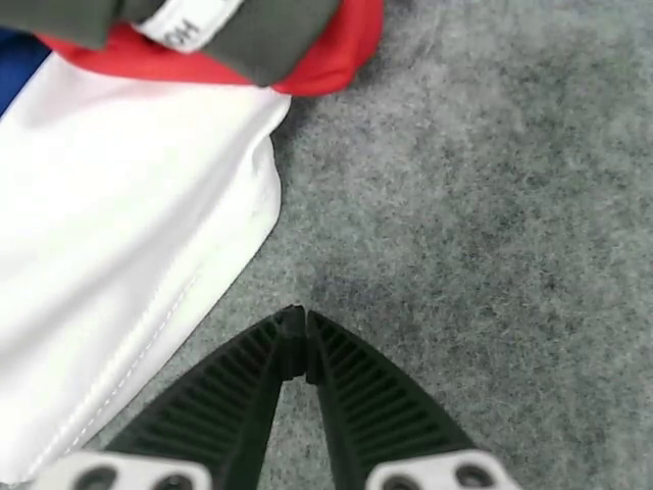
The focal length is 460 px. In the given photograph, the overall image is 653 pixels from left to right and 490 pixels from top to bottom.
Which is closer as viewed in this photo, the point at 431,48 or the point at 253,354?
the point at 253,354

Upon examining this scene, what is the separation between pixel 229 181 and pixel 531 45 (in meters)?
0.102

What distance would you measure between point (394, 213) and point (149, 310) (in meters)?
0.081

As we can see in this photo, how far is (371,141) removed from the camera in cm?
14.4

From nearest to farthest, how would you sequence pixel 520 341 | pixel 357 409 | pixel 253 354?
pixel 357 409
pixel 253 354
pixel 520 341

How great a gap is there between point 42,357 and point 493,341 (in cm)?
13.6

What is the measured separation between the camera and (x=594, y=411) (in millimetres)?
132

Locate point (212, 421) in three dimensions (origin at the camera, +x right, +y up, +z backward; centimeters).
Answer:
(-2.1, -3.4, -8.7)

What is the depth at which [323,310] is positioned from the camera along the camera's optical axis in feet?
0.459

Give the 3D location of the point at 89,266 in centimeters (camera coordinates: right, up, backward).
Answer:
(-7.1, -0.8, -14.1)

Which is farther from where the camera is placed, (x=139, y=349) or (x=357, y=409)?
(x=139, y=349)

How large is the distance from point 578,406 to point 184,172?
13.4 cm

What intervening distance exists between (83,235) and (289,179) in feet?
0.217

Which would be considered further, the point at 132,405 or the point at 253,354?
the point at 132,405

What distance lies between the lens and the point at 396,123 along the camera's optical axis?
0.471 feet

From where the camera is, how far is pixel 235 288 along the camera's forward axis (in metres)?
0.143

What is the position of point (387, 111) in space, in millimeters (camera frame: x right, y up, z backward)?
(20, 40, -144)

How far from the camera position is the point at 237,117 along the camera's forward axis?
0.143 metres

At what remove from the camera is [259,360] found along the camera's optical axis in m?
0.110

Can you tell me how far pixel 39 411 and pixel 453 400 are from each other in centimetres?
12.4

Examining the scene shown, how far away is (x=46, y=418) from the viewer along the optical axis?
14.0 centimetres

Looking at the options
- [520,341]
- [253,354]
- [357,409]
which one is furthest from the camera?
[520,341]

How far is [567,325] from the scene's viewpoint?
0.440 feet
